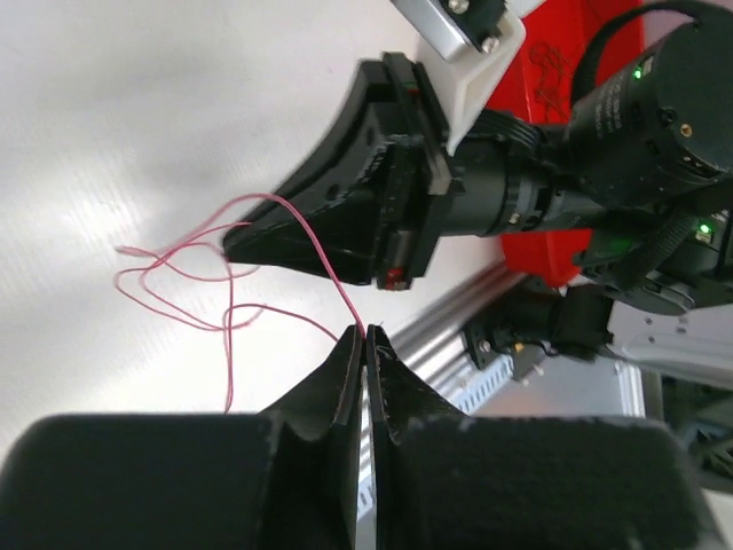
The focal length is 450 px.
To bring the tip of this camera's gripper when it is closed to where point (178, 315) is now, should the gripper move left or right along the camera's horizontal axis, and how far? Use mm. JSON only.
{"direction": "left", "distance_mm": 136}

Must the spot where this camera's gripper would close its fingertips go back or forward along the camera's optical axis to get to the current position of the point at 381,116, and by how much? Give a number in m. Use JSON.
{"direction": "forward", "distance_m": 0.029}

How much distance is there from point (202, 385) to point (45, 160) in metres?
0.20

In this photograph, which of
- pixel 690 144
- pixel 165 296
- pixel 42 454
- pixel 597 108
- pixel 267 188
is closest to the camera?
pixel 42 454

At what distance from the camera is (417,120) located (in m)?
0.18

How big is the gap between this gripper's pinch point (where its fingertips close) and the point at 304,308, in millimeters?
265

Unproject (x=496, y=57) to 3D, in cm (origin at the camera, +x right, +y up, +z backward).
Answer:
(4.9, 7.9, -14.7)

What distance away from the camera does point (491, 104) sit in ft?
1.63

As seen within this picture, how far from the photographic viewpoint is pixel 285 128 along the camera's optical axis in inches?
14.90

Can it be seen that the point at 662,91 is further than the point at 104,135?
No

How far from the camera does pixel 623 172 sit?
0.17 meters

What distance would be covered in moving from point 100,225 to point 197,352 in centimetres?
11.9

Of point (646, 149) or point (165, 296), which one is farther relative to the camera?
point (165, 296)

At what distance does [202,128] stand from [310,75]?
0.366 feet

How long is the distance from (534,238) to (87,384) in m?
0.47

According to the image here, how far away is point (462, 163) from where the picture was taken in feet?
0.65

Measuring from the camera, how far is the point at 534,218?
21.9 centimetres

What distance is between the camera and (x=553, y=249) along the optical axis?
1.742 ft

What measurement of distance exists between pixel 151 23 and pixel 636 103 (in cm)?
31.7

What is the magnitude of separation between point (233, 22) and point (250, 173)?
0.384 feet

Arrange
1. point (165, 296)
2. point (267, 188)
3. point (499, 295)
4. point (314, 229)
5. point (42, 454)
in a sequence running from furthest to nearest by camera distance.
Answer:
point (499, 295) > point (267, 188) > point (165, 296) > point (314, 229) > point (42, 454)

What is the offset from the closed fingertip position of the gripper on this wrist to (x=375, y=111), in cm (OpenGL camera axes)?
(1.0, 9.0, -2.9)

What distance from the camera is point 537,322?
0.54m

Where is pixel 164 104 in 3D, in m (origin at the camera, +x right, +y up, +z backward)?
(-0.139, 0.137, -0.325)

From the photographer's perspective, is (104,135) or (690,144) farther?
(104,135)

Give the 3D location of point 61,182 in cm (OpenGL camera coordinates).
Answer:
(-19.5, 7.2, -29.5)

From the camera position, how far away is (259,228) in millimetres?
229
